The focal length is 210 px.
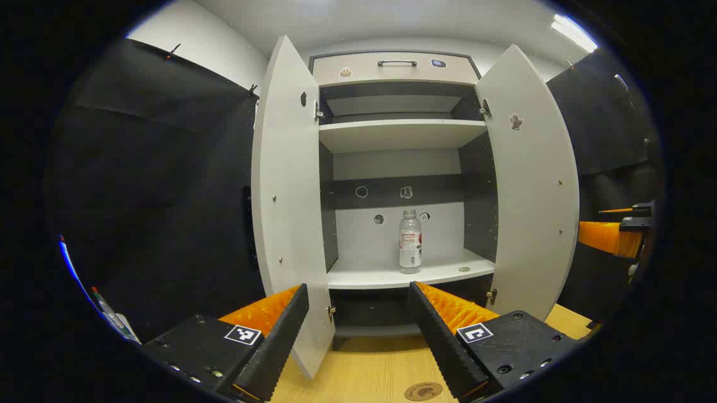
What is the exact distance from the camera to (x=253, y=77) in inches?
53.83

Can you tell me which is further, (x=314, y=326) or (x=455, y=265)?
(x=455, y=265)

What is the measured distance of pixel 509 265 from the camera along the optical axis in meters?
0.369

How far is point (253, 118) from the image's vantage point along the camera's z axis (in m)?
1.009

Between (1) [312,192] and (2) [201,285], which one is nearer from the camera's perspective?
(1) [312,192]

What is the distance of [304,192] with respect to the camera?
14.80 inches

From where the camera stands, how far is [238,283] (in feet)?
2.743

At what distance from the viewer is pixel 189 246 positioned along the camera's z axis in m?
0.621

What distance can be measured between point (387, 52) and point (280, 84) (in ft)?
1.381

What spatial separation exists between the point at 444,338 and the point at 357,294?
2.314ft

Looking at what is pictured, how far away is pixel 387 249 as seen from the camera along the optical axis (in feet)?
2.304

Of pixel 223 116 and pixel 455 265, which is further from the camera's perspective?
pixel 223 116

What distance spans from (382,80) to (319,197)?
402mm

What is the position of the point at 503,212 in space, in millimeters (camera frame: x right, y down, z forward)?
(365, 34, 418)

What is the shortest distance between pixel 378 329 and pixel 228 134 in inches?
45.23

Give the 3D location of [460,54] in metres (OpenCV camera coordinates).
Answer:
(0.347, -0.556, 0.441)

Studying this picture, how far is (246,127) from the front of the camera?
3.149ft

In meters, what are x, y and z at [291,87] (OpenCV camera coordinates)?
(-0.125, -0.239, 0.305)

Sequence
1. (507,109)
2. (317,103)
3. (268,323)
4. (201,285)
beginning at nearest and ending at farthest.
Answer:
(268,323) → (507,109) → (317,103) → (201,285)

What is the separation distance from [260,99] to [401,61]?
0.447m

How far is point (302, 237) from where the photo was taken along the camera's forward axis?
0.353 metres

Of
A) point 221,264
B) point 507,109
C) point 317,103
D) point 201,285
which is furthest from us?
point 221,264

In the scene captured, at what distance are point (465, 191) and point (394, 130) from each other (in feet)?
1.212
